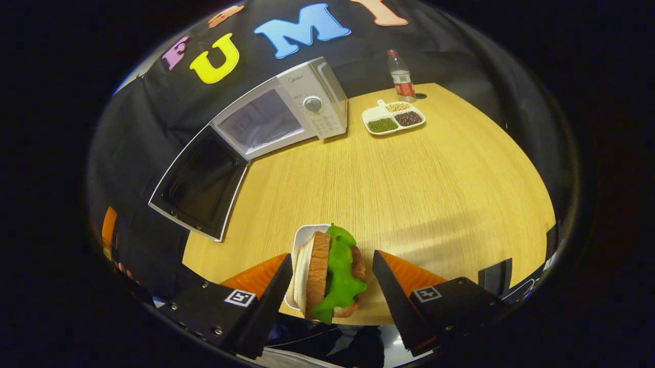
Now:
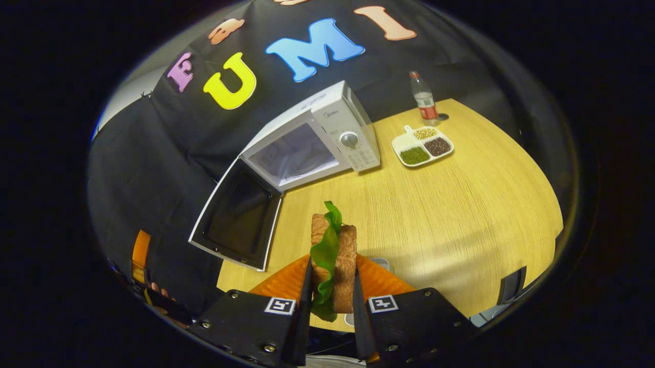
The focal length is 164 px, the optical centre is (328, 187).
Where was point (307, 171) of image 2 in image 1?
[273, 139]
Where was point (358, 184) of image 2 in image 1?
[322, 152]
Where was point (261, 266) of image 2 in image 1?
[218, 235]
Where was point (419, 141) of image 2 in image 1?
[390, 113]
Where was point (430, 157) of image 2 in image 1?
[398, 127]
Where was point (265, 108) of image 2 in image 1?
[244, 82]
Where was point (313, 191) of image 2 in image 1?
[278, 159]
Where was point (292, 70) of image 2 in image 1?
[275, 48]
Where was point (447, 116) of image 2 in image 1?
[425, 96]
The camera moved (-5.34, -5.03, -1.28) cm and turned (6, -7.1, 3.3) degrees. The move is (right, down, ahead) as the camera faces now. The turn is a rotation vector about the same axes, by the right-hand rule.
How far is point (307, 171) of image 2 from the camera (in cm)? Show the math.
Same point in image 1: (273, 139)
Lens distortion: too large to triangulate
Estimated depth ≈ 55.8 cm
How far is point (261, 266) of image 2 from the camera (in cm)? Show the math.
Same point in image 1: (218, 235)
Lens distortion: too large to triangulate
Estimated depth ≈ 38.4 cm
